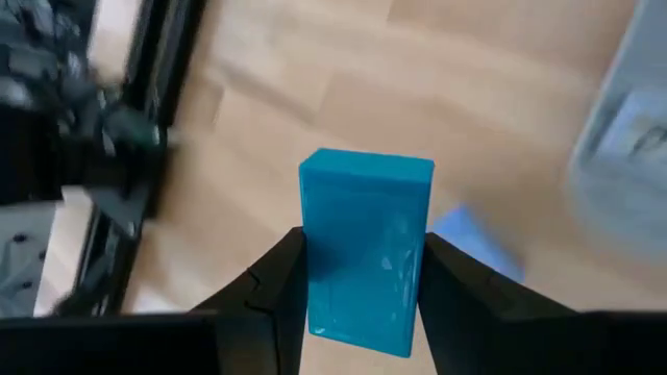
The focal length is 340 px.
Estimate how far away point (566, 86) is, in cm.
18.9
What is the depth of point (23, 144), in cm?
26.2
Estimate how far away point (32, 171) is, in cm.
27.3
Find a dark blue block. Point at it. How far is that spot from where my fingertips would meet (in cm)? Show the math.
Where the fingertips would meet: at (364, 242), depth ≈ 10.9 cm
Dark blue block: at (365, 189), depth ≈ 8.7 cm
Ahead = object depth − fingertip depth = 8.7 − 10.9 = -2.2 cm
Right of the fingertips ≈ -0.2 cm
Down from the fingertips ≈ -1.8 cm
Distance = √(ahead² + right² + down²) = √((-2.2)² + (-0.2)² + (-1.8)²) = 2.8 cm
